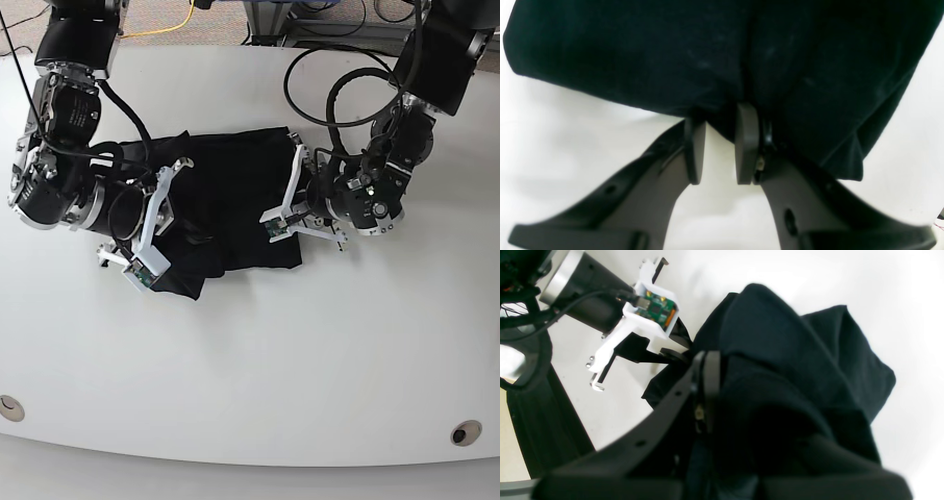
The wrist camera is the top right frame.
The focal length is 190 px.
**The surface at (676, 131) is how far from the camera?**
~3.5 inches

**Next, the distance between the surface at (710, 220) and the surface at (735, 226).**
~0.7 inches

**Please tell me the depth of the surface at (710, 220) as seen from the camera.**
~5.3 inches

